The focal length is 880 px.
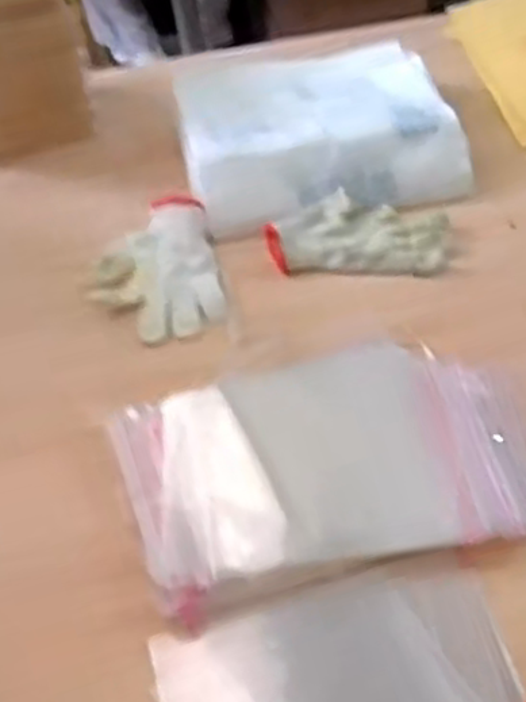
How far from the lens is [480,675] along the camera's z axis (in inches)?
22.29

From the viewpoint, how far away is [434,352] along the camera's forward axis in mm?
808

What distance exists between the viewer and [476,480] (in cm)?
66.6

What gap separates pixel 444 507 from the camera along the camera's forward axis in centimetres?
65.4

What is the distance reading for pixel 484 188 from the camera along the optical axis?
3.357ft

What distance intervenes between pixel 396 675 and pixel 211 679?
0.427 feet

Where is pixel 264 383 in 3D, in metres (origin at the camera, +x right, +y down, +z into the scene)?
(0.002, 0.031, 0.801)

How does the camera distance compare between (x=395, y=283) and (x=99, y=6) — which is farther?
(x=99, y=6)

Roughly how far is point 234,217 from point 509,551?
495mm

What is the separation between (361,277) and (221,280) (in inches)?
5.64

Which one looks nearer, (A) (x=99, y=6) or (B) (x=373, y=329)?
(B) (x=373, y=329)

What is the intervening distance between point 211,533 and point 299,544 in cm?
6.8

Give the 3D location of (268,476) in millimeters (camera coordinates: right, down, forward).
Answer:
(5, 105, 729)

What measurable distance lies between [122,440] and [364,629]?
10.45 inches

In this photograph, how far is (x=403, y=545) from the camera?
0.642 meters

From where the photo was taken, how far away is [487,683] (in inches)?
22.08

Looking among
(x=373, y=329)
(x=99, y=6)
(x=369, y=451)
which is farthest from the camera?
(x=99, y=6)

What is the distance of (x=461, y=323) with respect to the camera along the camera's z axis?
0.841 meters

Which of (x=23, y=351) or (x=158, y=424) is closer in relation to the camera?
(x=158, y=424)

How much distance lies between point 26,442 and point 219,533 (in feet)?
0.754

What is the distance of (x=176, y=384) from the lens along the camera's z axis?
0.823 metres

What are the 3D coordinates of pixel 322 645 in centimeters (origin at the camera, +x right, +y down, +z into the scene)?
(4.2, 21.2, 61.1)

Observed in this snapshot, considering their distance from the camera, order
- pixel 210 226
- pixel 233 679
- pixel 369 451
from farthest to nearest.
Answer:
pixel 210 226, pixel 369 451, pixel 233 679
